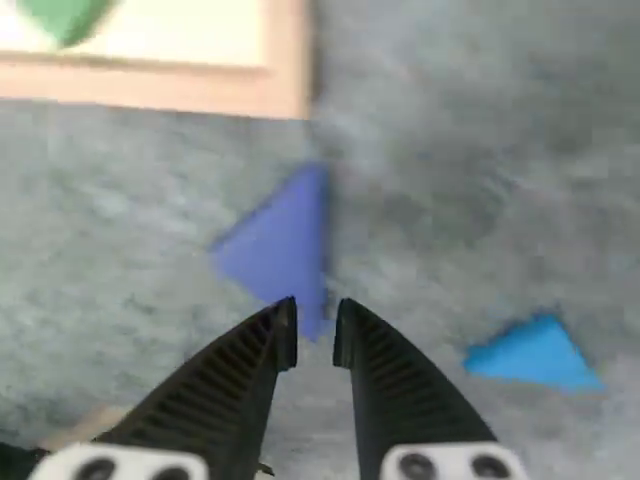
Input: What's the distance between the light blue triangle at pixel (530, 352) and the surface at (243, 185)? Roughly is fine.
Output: roughly 0.11 m
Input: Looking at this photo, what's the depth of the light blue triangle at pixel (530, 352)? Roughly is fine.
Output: roughly 0.15 m
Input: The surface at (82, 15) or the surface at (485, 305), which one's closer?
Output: the surface at (82, 15)
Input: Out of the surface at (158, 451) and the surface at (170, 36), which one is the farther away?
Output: the surface at (170, 36)
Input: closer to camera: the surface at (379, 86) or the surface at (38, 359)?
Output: the surface at (379, 86)
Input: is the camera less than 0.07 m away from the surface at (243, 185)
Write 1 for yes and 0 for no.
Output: 0
